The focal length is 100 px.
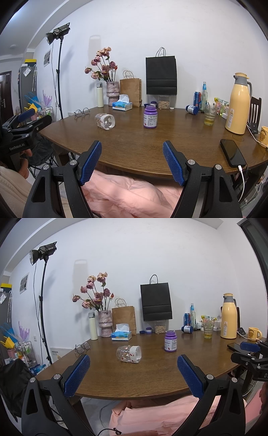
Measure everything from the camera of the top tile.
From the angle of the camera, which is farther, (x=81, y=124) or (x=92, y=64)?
(x=92, y=64)

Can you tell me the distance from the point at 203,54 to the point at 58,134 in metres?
1.23

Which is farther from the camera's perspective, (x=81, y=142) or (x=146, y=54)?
(x=146, y=54)

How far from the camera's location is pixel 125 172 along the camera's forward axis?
270 millimetres

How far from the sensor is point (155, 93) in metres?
0.83

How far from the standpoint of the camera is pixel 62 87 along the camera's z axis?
1351 mm

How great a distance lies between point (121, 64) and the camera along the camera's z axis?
0.99 metres

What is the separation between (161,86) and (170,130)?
0.46 metres

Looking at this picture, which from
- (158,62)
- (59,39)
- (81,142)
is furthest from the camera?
(59,39)

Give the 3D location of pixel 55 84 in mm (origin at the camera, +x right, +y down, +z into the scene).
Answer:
(-1405, -463, 1411)

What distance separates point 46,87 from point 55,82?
471 millimetres

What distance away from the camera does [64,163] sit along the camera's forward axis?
1.475 ft

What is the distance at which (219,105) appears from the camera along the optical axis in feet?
2.24

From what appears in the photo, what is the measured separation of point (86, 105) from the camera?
1250 mm

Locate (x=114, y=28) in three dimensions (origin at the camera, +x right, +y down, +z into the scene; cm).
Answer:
(-21.9, -93.8, 90.9)

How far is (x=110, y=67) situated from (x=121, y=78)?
0.20m

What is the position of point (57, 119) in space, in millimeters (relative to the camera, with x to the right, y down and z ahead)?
(-1454, 190, 1576)

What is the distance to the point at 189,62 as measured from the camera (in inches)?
30.65

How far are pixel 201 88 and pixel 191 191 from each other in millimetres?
988

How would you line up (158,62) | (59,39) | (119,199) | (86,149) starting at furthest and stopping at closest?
(59,39), (158,62), (86,149), (119,199)

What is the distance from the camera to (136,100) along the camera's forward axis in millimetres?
941

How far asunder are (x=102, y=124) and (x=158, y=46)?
859 mm

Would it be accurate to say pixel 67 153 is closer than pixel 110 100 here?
Yes
